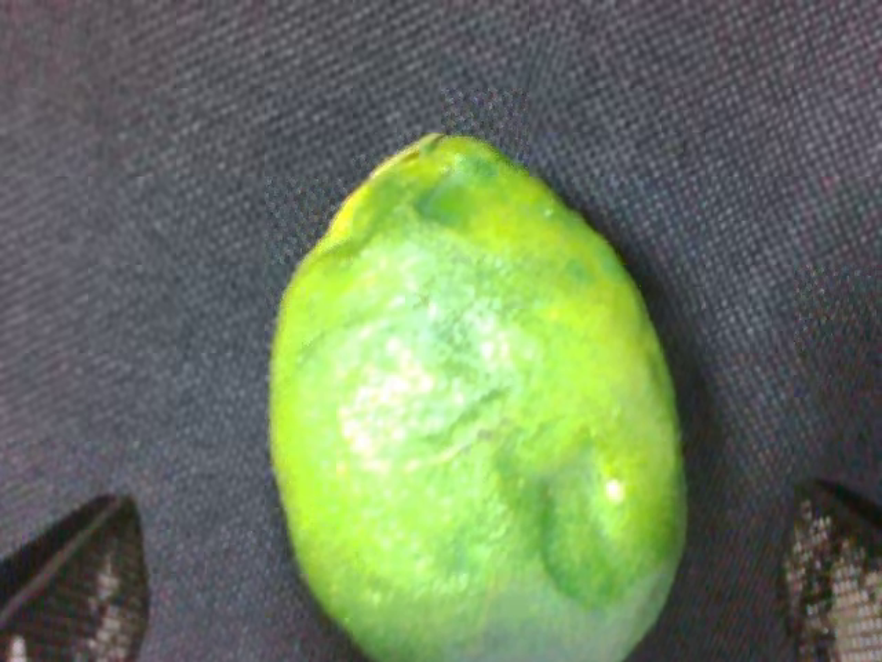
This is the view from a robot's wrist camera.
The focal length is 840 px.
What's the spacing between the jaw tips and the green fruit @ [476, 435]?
0.8 inches.

